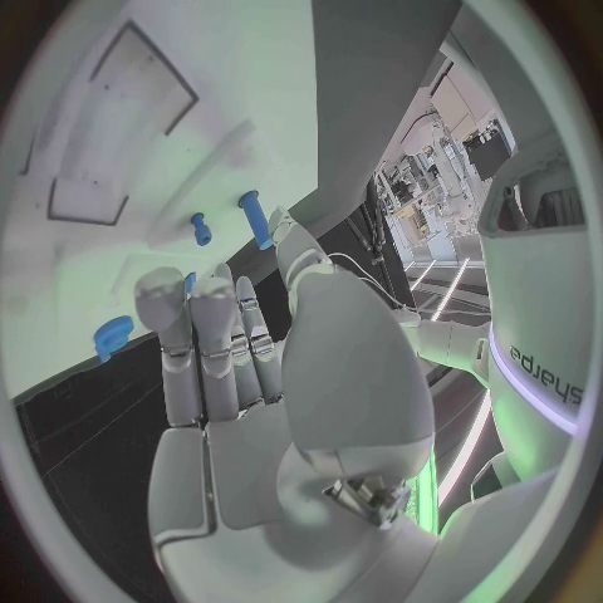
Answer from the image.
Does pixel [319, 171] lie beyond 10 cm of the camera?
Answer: Yes.
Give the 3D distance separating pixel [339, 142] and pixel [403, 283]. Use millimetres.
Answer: 1422 mm.
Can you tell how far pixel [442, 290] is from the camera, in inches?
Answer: 128 in.
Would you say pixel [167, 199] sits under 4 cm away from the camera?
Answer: No.
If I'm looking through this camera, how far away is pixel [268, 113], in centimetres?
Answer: 8 cm.
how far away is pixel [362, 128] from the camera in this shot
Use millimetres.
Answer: 149 mm.
